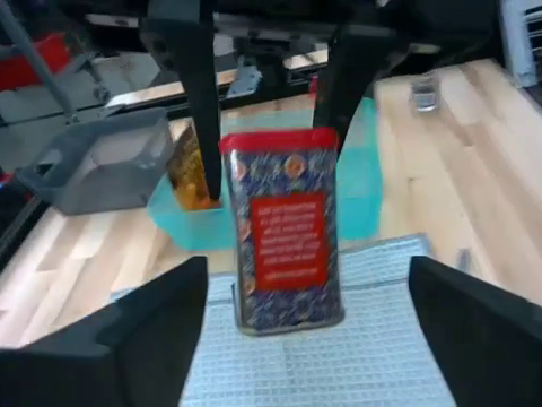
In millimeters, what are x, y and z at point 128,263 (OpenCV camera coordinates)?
(-174, 74, 446)

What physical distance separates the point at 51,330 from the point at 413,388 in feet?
1.21

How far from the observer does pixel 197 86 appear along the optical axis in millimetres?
157

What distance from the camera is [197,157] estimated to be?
0.42 meters

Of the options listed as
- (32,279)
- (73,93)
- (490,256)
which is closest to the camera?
(490,256)

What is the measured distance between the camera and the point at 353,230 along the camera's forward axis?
0.38 m

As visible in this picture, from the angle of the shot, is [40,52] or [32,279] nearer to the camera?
[32,279]

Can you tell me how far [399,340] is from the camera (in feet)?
0.97

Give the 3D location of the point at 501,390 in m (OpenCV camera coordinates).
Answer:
(0.044, 0.036, 0.068)

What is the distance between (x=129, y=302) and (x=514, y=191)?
16.55 inches

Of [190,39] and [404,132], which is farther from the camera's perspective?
[404,132]

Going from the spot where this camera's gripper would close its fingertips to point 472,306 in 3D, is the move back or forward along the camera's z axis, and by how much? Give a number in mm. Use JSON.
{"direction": "back", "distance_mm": 33}

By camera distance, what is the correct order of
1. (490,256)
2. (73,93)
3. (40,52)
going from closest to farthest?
(490,256)
(40,52)
(73,93)

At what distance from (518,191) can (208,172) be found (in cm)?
35.9

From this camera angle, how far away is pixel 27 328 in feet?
1.34

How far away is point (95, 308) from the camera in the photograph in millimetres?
407

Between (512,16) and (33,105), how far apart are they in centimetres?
408.2

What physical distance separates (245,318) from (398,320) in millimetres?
209

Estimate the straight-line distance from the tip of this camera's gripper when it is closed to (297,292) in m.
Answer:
0.04

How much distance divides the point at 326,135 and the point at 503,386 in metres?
0.10

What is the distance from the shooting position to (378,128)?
1.716 feet

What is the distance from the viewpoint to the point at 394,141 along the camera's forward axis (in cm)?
49.2

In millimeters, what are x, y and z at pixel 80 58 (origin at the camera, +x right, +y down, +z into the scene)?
(-1619, -1236, 3123)

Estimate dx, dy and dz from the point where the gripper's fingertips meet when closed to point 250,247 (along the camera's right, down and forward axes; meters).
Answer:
(-0.020, -0.003, 0.031)

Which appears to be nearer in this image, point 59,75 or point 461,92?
point 461,92

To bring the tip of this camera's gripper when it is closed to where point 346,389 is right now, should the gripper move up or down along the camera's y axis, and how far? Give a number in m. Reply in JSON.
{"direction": "down", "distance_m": 0.123}

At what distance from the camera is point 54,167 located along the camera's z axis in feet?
1.87
